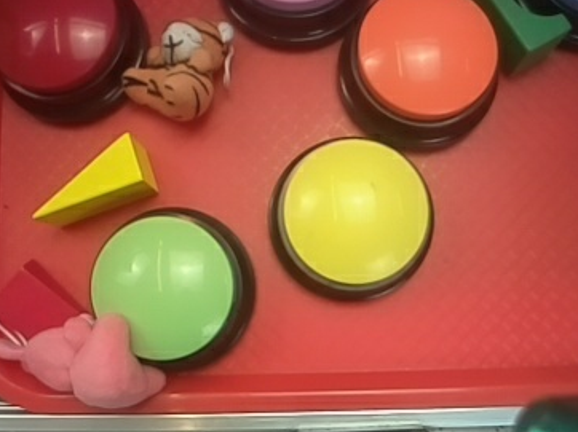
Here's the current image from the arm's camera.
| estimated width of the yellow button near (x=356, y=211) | 3 inches |
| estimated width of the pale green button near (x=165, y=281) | 3 inches |
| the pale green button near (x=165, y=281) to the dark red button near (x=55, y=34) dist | 5 inches |
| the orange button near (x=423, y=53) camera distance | 10 inches |
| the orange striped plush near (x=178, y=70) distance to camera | 10 inches |
